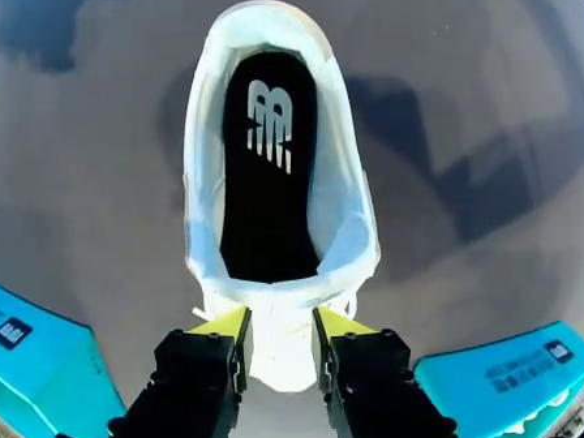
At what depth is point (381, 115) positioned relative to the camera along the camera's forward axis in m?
0.207

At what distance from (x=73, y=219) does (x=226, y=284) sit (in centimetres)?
22.7

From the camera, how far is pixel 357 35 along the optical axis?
187 millimetres

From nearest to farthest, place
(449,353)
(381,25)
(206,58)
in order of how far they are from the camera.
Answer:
(206,58)
(381,25)
(449,353)

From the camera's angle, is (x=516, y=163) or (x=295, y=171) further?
(x=516, y=163)

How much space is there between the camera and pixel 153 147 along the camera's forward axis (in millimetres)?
206

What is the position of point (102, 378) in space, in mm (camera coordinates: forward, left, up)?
(263, 254, -224)

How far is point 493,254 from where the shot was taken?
24.9 cm

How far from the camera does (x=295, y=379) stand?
0.205 m

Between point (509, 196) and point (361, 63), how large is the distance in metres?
0.211

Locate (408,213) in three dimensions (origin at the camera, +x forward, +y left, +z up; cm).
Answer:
(23.1, -10.4, 0.4)

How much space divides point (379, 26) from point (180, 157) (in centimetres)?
20.4

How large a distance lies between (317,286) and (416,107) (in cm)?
18.2

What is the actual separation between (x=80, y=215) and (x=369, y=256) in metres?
0.269

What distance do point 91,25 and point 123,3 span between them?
0.132 ft

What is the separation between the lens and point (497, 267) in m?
0.255

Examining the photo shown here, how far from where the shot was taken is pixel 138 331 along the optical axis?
0.258 metres

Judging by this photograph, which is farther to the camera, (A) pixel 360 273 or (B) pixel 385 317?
(B) pixel 385 317

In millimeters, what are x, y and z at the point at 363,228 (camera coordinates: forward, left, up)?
(121, -32, -5)

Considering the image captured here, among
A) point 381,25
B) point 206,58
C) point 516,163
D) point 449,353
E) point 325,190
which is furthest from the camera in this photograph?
point 449,353

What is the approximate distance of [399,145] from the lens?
21.4cm

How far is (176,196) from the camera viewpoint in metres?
0.219

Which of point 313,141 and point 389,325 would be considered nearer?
point 313,141
